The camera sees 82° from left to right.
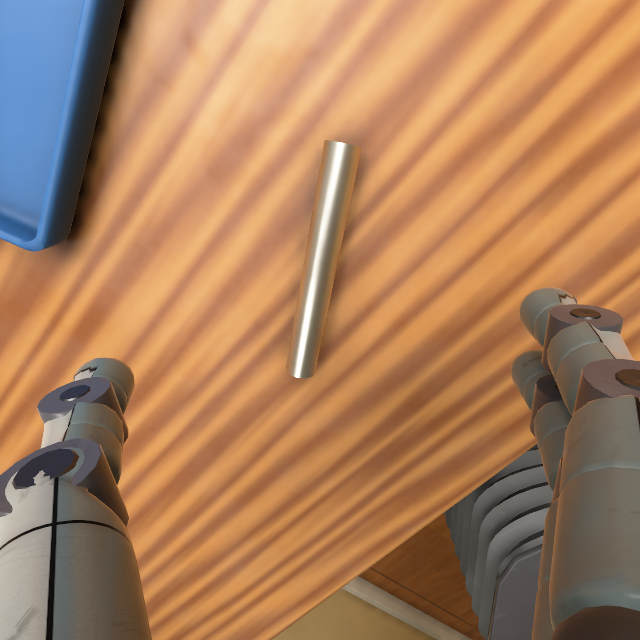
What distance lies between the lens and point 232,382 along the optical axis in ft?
0.860

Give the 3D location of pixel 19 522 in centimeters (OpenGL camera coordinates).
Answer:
(-5.1, -3.5, -6.3)

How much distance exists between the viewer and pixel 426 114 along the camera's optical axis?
0.644ft

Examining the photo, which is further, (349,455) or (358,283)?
(349,455)

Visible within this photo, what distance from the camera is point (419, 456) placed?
28.9cm

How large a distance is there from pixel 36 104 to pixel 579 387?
262mm

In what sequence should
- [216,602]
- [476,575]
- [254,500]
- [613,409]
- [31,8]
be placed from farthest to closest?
[476,575] → [216,602] → [254,500] → [31,8] → [613,409]

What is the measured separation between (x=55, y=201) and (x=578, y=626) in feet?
0.801

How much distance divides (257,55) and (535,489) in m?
0.519

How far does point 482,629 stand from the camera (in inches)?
20.05

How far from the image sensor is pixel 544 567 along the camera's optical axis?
0.216ft

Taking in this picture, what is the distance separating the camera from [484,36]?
18.3 cm

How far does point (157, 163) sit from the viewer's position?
0.206m

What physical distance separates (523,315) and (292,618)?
40.9 centimetres

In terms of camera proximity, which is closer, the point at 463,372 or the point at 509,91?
the point at 509,91

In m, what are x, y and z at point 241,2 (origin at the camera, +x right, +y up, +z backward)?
(-0.038, 0.154, -0.178)

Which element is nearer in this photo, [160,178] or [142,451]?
[160,178]

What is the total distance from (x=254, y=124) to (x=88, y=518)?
0.638 ft

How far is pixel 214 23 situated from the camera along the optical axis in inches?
7.12

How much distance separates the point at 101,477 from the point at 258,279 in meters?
0.167

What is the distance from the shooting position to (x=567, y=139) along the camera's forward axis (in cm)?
20.1

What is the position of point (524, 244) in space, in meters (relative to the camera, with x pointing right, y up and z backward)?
(0.125, 0.046, -0.223)

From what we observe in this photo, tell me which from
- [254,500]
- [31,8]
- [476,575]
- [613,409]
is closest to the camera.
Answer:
[613,409]
